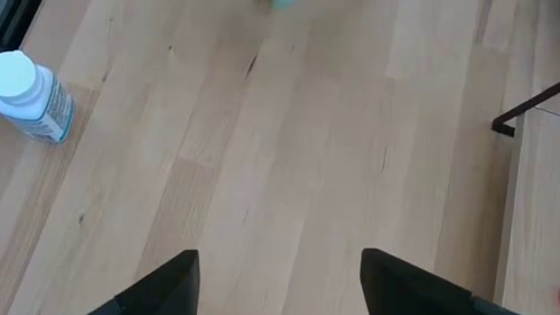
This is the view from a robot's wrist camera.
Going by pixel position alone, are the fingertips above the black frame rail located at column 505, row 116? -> No.
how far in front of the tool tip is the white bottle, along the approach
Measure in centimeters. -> Roughly 22.0 centimeters.
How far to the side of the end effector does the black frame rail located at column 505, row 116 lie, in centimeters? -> Right by 26.3 centimeters.
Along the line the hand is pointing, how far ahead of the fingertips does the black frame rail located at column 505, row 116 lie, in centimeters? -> Roughly 31.3 centimeters.
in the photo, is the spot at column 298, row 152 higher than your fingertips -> Yes.
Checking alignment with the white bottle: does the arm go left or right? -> Left.
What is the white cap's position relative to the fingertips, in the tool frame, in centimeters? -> Left by 19.6 centimeters; up by 4.4 centimeters; forward by 20.9 centimeters.
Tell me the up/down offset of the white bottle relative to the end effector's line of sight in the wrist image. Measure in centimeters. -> Up by 2.8 centimeters.
